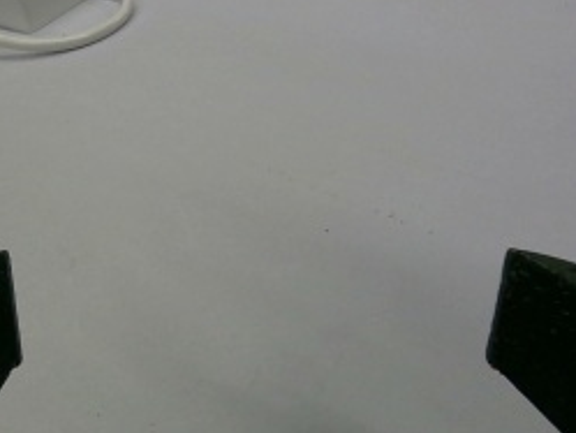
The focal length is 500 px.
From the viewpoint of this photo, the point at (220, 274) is 17.1 cm away.
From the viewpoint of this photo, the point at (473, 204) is 20.1 cm away.
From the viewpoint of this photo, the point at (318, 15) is 31.1 cm away.
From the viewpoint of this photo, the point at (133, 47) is 28.0 cm away.
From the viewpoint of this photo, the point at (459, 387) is 14.8 cm away.
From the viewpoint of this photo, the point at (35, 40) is 27.2 cm away.
